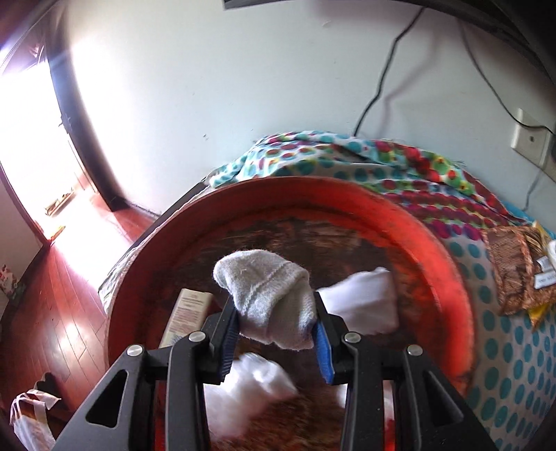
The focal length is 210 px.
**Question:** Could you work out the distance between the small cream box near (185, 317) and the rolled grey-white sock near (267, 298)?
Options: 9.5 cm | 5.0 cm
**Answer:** 9.5 cm

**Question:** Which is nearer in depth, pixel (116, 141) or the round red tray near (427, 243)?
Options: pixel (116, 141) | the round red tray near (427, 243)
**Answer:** the round red tray near (427, 243)

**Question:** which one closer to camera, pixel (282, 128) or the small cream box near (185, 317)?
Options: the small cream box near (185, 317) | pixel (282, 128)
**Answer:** the small cream box near (185, 317)

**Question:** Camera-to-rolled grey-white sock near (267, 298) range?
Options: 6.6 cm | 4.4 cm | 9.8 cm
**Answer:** 9.8 cm

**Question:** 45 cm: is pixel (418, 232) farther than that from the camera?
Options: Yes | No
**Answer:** No

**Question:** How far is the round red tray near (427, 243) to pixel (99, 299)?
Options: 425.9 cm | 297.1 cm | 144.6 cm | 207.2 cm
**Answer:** 144.6 cm

